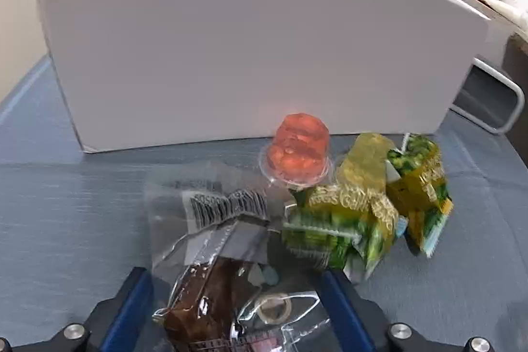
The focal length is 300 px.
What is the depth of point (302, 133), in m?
0.158
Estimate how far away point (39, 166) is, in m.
0.166
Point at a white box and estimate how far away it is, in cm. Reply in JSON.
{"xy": [244, 53], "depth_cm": 14.2}
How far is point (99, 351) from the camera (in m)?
0.067
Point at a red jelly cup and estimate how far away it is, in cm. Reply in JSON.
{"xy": [300, 154], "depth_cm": 15.8}
